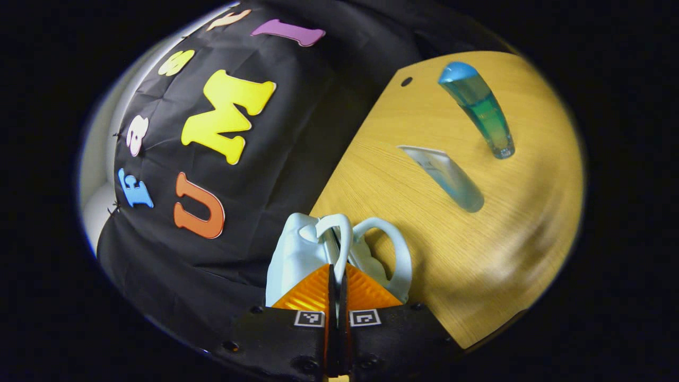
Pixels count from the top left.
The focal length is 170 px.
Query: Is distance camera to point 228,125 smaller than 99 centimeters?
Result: yes
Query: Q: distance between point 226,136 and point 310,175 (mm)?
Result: around 352 millimeters
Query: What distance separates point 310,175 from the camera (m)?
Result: around 0.584 meters
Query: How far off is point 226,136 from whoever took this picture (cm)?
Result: around 45.5 centimeters
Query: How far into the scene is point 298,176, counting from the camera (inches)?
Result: around 22.7 inches
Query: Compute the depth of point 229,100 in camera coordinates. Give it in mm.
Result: around 398 millimeters
